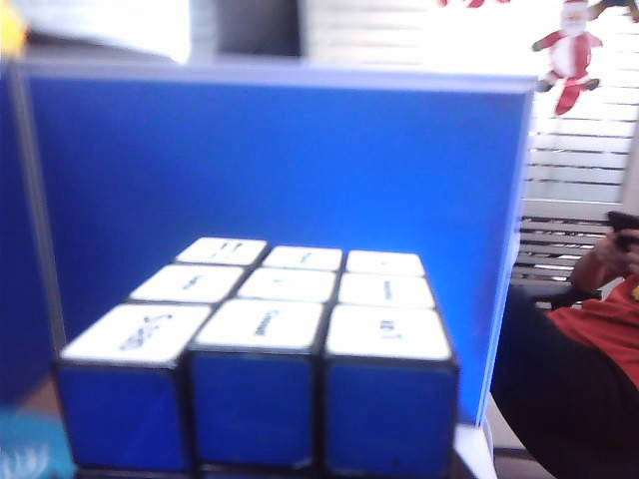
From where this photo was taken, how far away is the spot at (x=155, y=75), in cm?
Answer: 51.6 centimeters.
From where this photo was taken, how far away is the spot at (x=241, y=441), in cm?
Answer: 7.1 centimeters.
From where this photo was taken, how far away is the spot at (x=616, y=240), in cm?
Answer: 104.0 centimeters.
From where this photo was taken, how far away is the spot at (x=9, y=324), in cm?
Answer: 56.5 centimeters.
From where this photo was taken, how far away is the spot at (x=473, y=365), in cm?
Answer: 59.1 centimeters.
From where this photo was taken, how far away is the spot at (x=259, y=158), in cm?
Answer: 53.3 centimeters.
